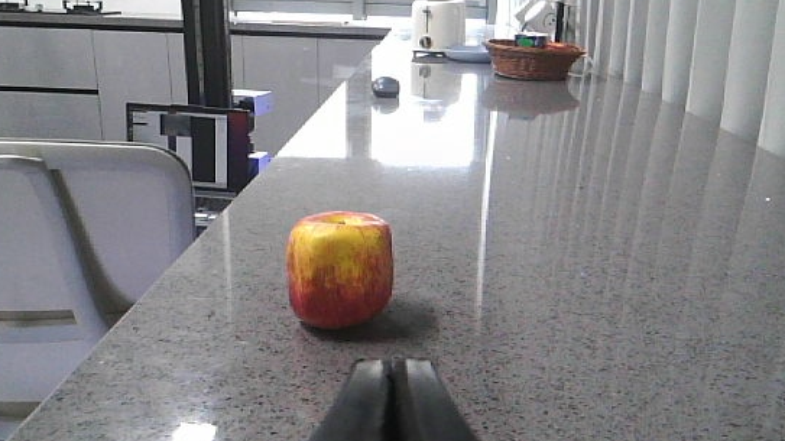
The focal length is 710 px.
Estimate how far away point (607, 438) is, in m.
0.348
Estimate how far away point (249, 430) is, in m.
0.346
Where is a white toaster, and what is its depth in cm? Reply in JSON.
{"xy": [438, 25], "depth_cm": 217.2}
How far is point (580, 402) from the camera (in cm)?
37.8
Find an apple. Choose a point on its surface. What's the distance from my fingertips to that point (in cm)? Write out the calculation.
Where the fingertips would meet: pixel (394, 406), depth ≈ 12.0 cm
Apple: pixel (341, 271), depth ≈ 41.9 cm
Forward = object depth - fingertip depth = 41.9 - 12.0 = 29.9 cm
Right of the fingertips ≈ -3.1 cm
Down from the fingertips ≈ -0.5 cm
Straight-line distance = sqrt(forward^2 + right^2 + down^2) = sqrt(29.9^2 + (-3.1)^2 + (-0.5)^2) = 30.1 cm
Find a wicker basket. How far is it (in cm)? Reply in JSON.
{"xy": [534, 60], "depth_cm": 167.4}
